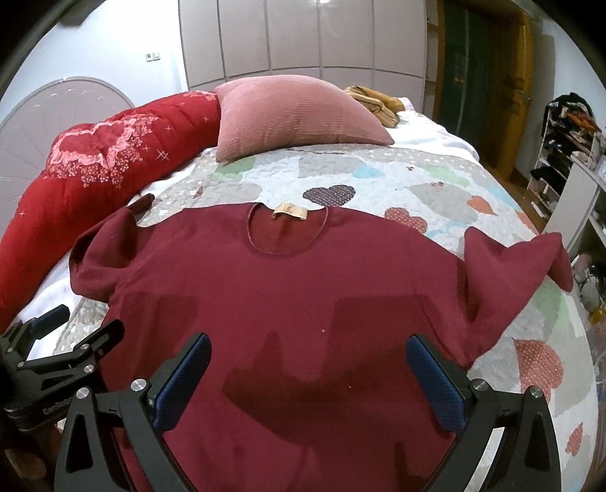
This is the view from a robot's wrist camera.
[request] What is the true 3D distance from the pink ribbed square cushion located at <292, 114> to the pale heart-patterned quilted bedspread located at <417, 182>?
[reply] Straight-line distance, the pink ribbed square cushion located at <292, 114> to the pale heart-patterned quilted bedspread located at <417, 182>: 28.1 centimeters.
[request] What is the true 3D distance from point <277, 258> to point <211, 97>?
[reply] Straight-line distance, point <277, 258> to point <211, 97>: 64.9 centimeters.
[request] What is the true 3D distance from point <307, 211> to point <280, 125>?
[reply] Straight-line distance, point <307, 211> to point <280, 125>: 24.6 centimeters.
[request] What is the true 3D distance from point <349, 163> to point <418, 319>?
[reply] Straight-line distance, point <349, 163> to point <418, 319>: 32.6 centimeters.
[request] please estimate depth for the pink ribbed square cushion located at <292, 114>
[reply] Seen from the camera, the pink ribbed square cushion located at <292, 114> lies at a depth of 40.4 centimeters.
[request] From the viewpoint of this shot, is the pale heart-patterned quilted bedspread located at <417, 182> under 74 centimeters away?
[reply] Yes.
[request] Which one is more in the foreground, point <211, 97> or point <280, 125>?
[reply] Of point <211, 97> and point <280, 125>, the shallower in depth is point <280, 125>.
